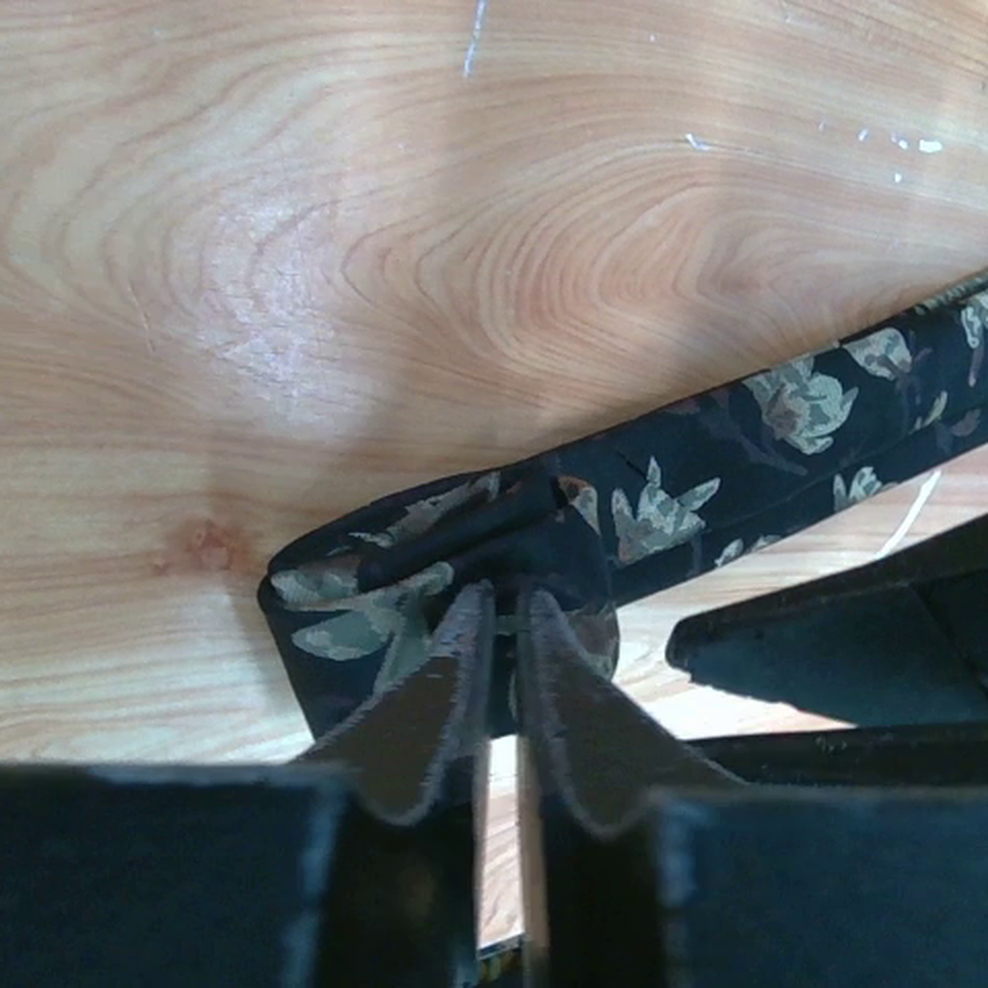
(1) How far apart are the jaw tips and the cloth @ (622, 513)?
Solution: 48 mm.
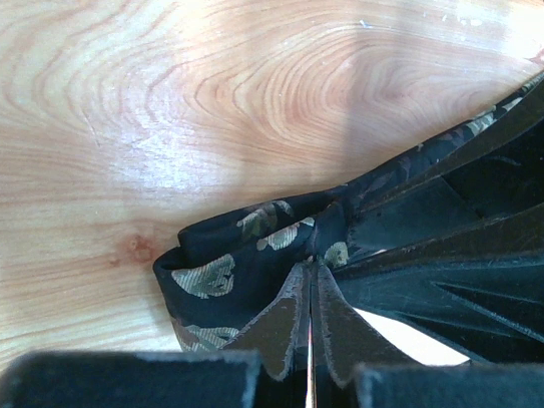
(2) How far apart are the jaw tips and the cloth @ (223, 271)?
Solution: 31 mm.
